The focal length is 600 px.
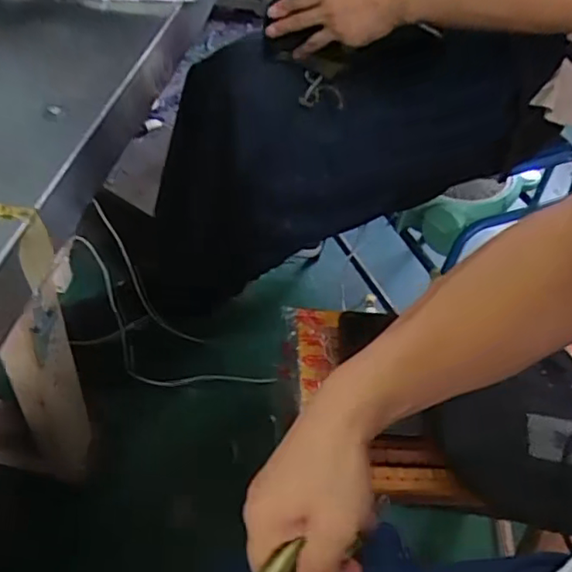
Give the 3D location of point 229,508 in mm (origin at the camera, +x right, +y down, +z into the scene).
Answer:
(-96, 379, 994)

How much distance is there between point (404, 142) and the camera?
855 mm

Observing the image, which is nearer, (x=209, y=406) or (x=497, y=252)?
(x=497, y=252)

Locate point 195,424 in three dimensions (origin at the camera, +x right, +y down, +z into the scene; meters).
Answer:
(-0.161, 0.246, 1.045)

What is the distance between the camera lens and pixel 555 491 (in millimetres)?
557

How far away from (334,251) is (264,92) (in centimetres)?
49.4

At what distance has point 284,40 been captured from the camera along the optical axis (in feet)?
2.76

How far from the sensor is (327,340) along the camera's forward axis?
0.69 m

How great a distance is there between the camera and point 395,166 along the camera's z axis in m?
0.85

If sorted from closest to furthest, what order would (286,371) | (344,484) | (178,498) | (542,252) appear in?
(344,484)
(542,252)
(286,371)
(178,498)

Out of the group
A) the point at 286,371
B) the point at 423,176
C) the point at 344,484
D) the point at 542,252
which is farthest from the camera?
the point at 423,176

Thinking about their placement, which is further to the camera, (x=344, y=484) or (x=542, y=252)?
(x=542, y=252)

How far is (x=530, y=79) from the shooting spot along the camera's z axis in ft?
2.74

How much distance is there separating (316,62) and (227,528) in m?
0.74

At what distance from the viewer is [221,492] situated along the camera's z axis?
3.291ft

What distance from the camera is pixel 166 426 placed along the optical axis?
1.04m

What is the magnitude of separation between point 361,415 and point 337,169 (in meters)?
0.56

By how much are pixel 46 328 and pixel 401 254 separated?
0.88 metres

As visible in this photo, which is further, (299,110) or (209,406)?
(209,406)

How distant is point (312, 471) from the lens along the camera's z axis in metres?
0.35

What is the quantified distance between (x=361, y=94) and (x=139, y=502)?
28.70 inches

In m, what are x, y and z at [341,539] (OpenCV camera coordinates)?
(0.033, 0.150, 0.350)

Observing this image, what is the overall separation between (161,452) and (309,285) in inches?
19.21
